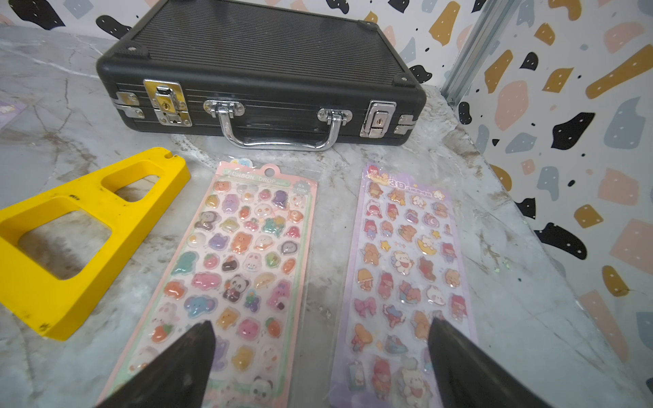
Operator: How far do I shift left or right to line up with the black latched briefcase? Answer in a sentence.
Robot: I need to move sideways to line up with the black latched briefcase, and the move is 2.0 in to the left.
Operator: Distance of the purple sticker sheet near (406,282) from the gripper fingertips? Answer in a sentence.
Robot: The separation between the fingertips and the purple sticker sheet near (406,282) measures 4.1 in.
Operator: How far off is the black latched briefcase from whoever took this picture? Answer in a sentence.
Robot: The distance from the camera to the black latched briefcase comes out to 8.0 in.
Operator: As viewed from the wrist camera, by how much is the black latched briefcase above or below the gripper's line? Answer in a sentence.
Robot: The up/down offset of the black latched briefcase from the tool axis, in the gripper frame, is 3.6 in up.
